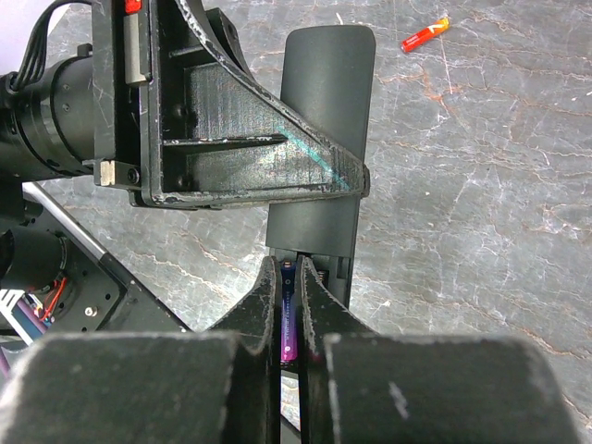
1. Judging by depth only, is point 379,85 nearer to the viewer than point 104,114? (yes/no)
no
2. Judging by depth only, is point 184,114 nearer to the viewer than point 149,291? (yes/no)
yes
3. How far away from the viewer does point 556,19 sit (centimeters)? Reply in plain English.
Point 556,19 appears at a camera distance of 30.0 cm.
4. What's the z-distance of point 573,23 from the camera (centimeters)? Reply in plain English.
The depth at point 573,23 is 29.6 cm.
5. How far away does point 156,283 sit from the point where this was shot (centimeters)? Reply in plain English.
Measured from the camera, point 156,283 is 35.0 cm away.
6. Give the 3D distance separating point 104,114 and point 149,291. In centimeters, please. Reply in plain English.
From point 104,114 to point 149,291 it is 24.7 cm.
